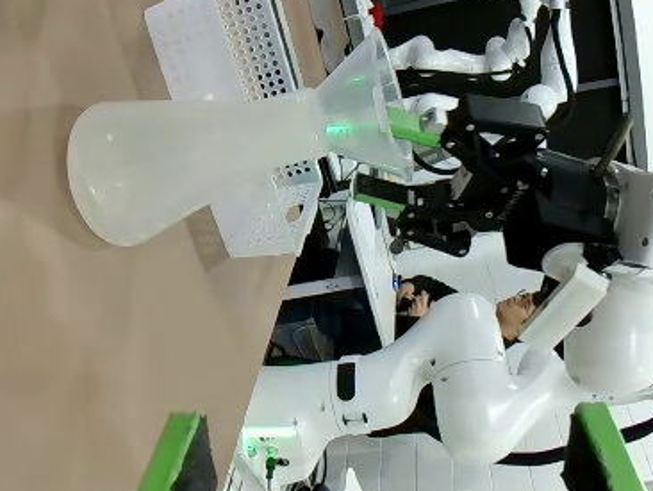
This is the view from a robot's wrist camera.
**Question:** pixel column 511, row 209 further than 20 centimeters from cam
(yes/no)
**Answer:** Yes.

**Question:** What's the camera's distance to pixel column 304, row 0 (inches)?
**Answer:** ~75.9 inches.

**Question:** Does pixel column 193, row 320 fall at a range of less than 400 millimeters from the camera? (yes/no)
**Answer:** No.

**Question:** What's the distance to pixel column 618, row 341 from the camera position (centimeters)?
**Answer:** ~49.7 centimeters.

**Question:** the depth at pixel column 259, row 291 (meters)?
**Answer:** ~0.738 meters.

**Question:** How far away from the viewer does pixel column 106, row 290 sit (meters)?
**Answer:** ~0.428 meters.

